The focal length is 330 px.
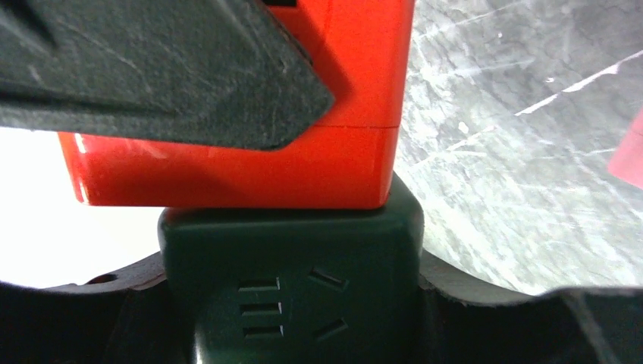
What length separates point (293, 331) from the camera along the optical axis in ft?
0.25

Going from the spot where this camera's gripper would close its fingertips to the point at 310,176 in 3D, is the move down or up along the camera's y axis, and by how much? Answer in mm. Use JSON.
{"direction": "up", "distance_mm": 19}

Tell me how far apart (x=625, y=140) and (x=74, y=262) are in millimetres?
624

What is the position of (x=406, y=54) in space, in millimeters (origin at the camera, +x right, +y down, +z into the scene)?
(15, -23, 58)

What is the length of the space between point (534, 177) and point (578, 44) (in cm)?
7.3

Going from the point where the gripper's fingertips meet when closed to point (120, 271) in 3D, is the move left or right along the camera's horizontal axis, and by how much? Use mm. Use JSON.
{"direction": "left", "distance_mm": 45}

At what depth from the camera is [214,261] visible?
6.9 cm

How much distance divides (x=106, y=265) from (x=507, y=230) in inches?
21.66

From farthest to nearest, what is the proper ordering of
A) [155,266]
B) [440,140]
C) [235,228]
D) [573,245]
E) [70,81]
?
[440,140] → [573,245] → [155,266] → [235,228] → [70,81]

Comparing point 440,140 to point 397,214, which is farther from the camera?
point 440,140

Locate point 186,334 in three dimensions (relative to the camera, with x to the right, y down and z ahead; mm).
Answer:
(-32, 36, 77)

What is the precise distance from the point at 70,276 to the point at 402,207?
1.927 ft

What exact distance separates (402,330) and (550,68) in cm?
15.6

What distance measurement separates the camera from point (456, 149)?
231 mm

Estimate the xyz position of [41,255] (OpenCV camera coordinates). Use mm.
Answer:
(-413, 105, 478)

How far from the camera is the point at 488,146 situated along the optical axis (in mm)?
207

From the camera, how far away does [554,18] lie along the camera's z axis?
152 millimetres

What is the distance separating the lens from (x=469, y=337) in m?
0.05

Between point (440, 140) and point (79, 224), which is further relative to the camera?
point (79, 224)

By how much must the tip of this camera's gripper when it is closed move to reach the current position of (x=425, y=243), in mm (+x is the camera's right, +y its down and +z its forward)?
(102, 37, 150)

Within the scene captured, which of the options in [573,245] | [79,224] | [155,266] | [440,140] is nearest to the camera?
[155,266]

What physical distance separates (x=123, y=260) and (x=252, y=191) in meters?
0.55

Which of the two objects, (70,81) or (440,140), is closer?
(70,81)

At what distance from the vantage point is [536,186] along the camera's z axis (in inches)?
7.43

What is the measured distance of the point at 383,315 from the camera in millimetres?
76

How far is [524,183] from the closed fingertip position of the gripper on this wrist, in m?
0.14

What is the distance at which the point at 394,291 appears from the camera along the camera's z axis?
0.07 metres
